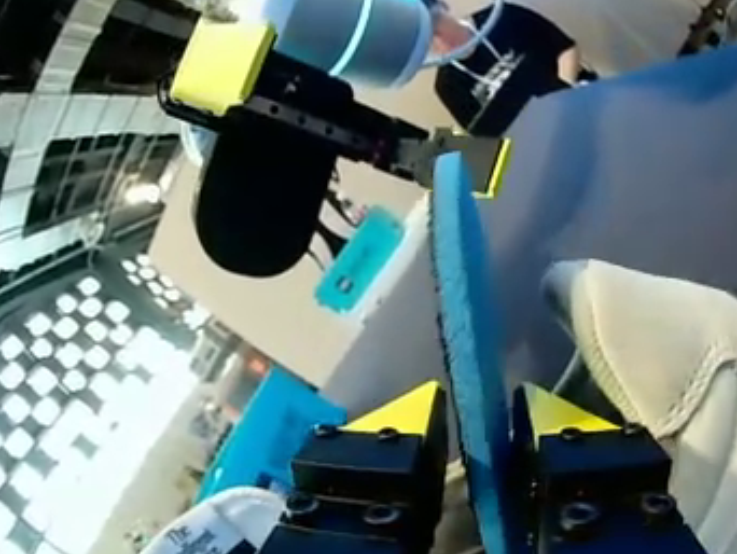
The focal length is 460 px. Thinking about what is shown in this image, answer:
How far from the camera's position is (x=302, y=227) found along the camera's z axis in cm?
23.5

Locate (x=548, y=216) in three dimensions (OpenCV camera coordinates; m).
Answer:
(0.185, -0.061, 0.441)

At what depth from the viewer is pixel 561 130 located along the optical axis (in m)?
0.56

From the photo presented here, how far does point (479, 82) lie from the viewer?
4.741ft

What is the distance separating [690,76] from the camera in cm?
29.8

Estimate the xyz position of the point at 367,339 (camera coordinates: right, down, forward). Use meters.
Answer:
(-0.005, 0.123, 0.902)

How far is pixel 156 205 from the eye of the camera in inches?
246.75

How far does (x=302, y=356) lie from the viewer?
2.80 meters

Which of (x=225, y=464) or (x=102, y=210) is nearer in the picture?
(x=225, y=464)

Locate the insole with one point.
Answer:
[457,268]

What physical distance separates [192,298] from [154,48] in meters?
4.36

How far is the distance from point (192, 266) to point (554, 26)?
2326 millimetres

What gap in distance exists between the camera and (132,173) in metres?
6.14

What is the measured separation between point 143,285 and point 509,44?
613.4 centimetres

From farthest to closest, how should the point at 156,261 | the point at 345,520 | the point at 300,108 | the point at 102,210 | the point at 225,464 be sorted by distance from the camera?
the point at 102,210, the point at 156,261, the point at 225,464, the point at 300,108, the point at 345,520

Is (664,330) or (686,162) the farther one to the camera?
(686,162)

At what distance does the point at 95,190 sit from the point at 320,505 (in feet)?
23.90

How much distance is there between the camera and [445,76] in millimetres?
1518
